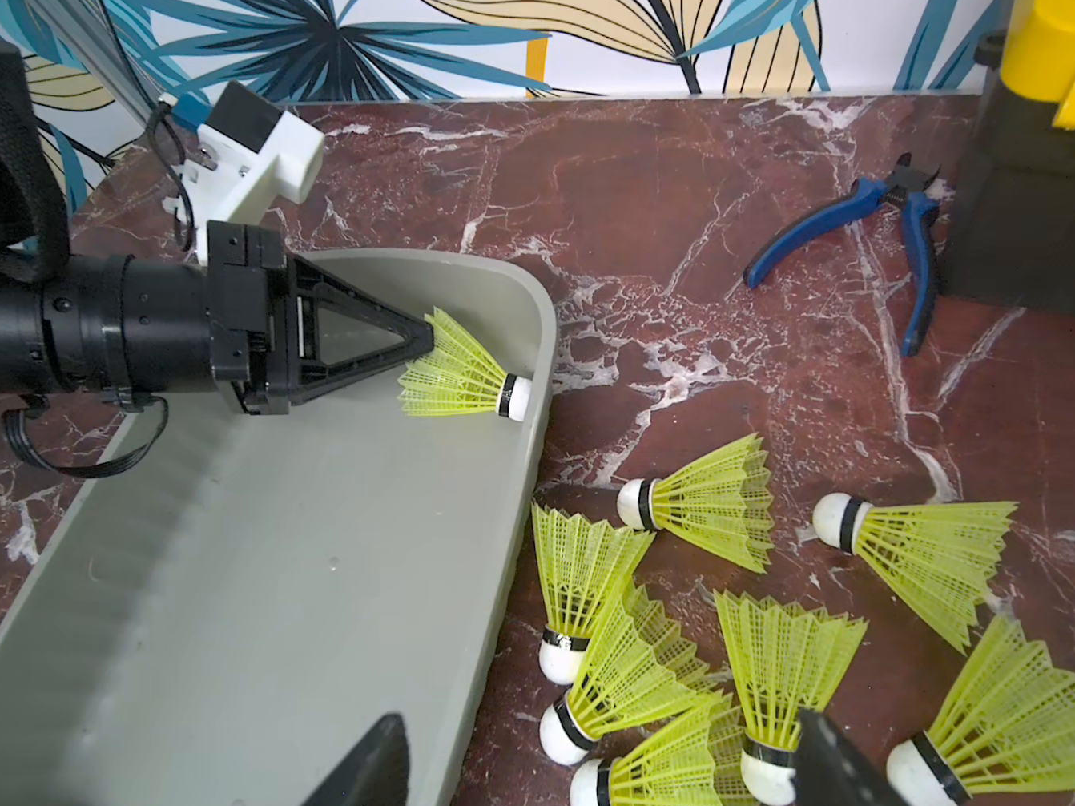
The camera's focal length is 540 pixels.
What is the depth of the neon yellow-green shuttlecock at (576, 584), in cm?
24.5
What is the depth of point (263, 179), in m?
0.267
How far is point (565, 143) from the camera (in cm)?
47.0
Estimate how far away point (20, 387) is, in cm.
22.3
